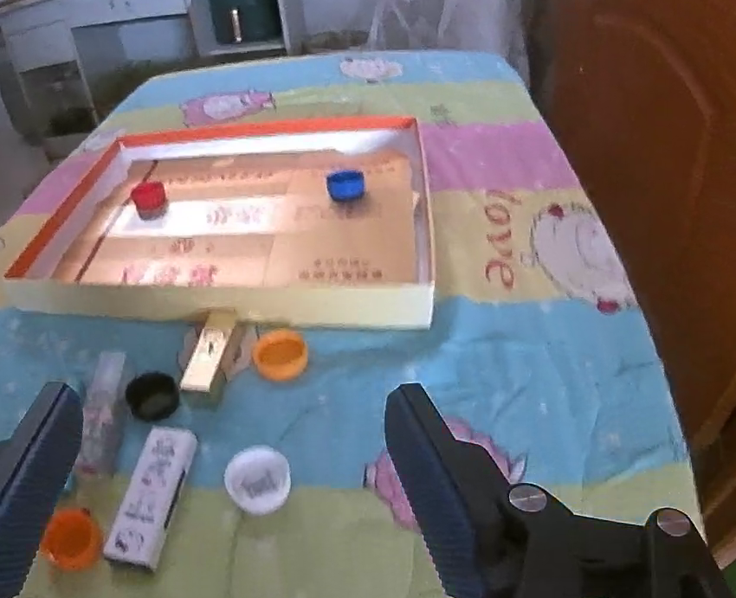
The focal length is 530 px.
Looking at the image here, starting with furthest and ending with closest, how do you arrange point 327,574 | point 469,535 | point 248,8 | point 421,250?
1. point 248,8
2. point 421,250
3. point 327,574
4. point 469,535

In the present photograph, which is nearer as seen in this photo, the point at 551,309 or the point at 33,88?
the point at 551,309

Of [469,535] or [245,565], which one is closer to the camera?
[469,535]

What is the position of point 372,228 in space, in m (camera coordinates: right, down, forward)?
(0.004, -0.051, 0.389)

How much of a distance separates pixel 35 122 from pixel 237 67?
1774 millimetres

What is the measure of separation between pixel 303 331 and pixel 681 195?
0.60 m

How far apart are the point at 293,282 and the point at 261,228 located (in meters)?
0.07

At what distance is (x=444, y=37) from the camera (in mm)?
1541

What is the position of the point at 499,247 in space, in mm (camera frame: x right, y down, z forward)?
(95, -35, 376)

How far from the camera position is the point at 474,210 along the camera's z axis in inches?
16.15

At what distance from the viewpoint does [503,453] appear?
25.6 centimetres

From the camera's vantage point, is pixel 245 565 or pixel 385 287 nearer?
pixel 245 565

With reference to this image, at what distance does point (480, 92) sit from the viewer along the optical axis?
1.938ft

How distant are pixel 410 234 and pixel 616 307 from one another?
15.5cm

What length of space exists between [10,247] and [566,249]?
1.504 ft

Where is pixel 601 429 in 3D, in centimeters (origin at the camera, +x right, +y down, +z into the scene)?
(12.8, 7.0, 26.4)

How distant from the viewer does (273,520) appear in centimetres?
23.3

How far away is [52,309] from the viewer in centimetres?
33.3

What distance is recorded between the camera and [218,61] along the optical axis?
1757 mm

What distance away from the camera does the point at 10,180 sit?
6.134 ft

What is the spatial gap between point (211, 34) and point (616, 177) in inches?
58.60

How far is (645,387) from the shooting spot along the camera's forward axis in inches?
11.02

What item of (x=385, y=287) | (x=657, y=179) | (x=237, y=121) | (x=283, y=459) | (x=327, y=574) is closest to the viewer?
(x=327, y=574)
